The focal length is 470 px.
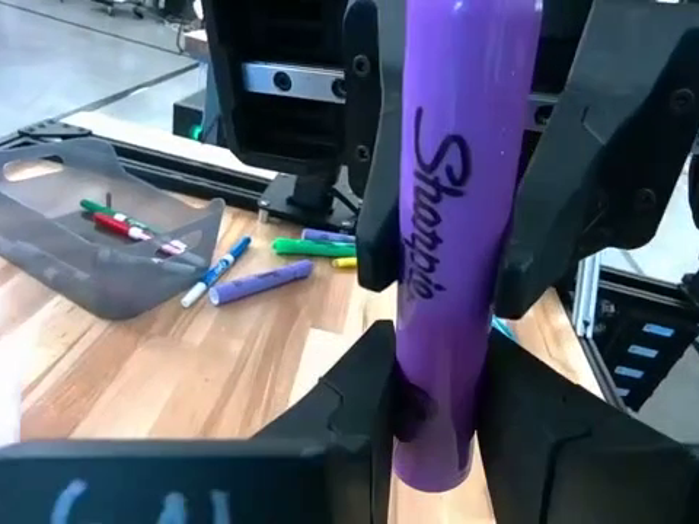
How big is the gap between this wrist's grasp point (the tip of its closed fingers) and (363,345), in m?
0.03

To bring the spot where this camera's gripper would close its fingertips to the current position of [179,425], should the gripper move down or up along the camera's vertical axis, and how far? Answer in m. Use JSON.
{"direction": "down", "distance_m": 0.099}

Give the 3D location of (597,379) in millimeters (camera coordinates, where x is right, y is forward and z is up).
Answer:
(275, 496, -130)

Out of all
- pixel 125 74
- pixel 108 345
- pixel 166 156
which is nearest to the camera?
pixel 108 345

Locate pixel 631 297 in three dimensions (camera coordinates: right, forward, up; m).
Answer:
(0.409, 0.645, -0.052)

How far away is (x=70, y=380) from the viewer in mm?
369

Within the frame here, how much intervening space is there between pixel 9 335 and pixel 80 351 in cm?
5.4

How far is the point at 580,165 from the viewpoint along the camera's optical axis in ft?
0.27

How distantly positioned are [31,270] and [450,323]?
0.48m

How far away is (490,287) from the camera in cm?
7.6

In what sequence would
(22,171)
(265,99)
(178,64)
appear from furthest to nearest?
(178,64) → (22,171) → (265,99)

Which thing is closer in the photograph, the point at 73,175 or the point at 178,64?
the point at 73,175

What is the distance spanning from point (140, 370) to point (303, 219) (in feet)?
0.97

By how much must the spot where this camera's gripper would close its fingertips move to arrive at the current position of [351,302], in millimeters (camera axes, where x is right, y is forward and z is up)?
(-18, 418, -24)

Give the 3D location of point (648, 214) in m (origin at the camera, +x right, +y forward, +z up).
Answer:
(0.078, 0.115, 0.012)

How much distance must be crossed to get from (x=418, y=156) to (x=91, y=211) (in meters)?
0.57

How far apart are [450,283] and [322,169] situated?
10.4cm

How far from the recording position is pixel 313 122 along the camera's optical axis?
0.17 meters

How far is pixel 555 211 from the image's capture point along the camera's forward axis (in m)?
0.07

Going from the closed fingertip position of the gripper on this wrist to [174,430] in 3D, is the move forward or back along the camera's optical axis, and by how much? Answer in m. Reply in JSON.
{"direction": "forward", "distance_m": 0.242}

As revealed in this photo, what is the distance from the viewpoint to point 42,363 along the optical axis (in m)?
0.38

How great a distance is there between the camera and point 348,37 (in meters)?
0.12

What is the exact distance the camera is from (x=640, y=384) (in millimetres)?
697

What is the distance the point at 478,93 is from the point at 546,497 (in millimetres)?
54

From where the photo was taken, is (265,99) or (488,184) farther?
(265,99)

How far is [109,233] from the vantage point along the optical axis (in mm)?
532

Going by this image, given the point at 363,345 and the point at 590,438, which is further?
the point at 363,345
